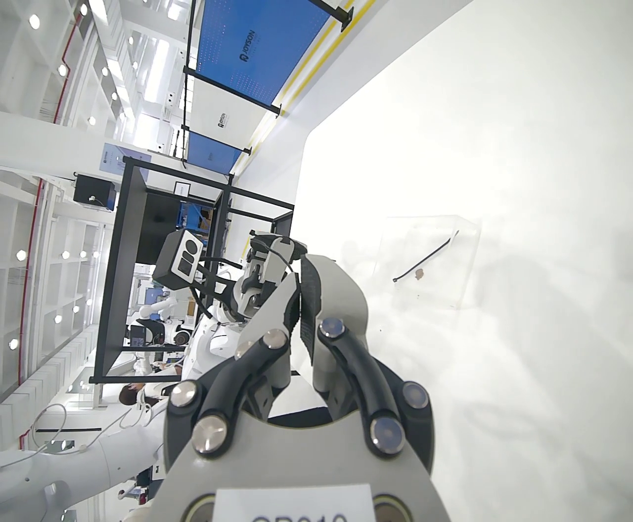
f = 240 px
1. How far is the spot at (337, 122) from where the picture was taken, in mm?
approximately 534 mm
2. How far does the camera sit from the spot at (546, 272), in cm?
approximately 18.7 cm
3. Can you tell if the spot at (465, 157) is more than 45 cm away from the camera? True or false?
false
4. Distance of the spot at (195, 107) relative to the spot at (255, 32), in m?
approximately 1.585 m
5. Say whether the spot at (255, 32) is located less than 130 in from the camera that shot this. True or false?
true
